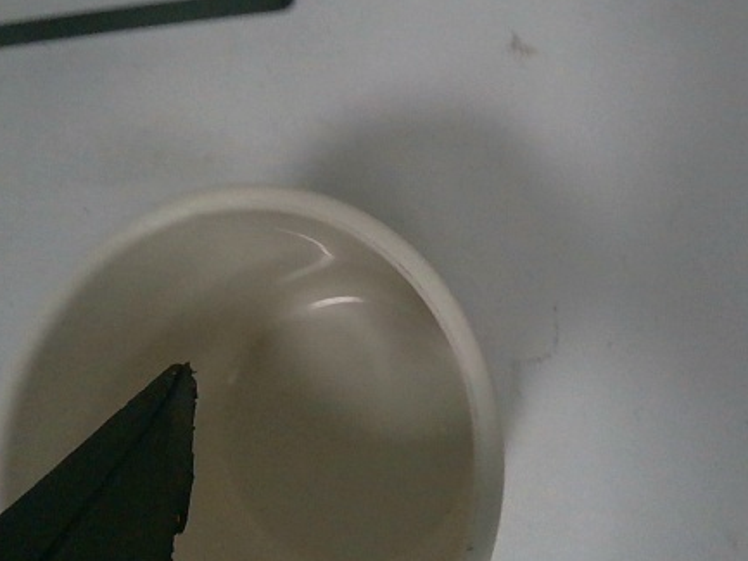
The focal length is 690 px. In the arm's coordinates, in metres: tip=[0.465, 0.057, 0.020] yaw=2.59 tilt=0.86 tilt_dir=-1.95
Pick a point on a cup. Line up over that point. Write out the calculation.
Cup: at (346, 497)
Where the gripper would land: (464, 385)
Error right in the image ≈ -0.040 m
Error up in the image ≈ -0.026 m
Image right, in the arm's axes = (cos(yaw), sin(yaw)) = (cos(2.59), sin(2.59)) = (-0.852, 0.524)
Image up, in the arm's axes = (-sin(yaw), cos(yaw)) = (-0.524, -0.852)
Move = error right × image right + error up × image up = -0.040 × (-0.852, 0.524) + (-0.026) × (-0.524, -0.852) = (0.048, 0.001) m
Goal = tip + move = (0.465, 0.057) + (0.048, 0.001) = (0.513, 0.058) m
Length of the move = √(0.048² + 0.001²) = 0.048 m
Lined up before moving (within 0.02 m)? 0.048 ≥ 0.02, so no
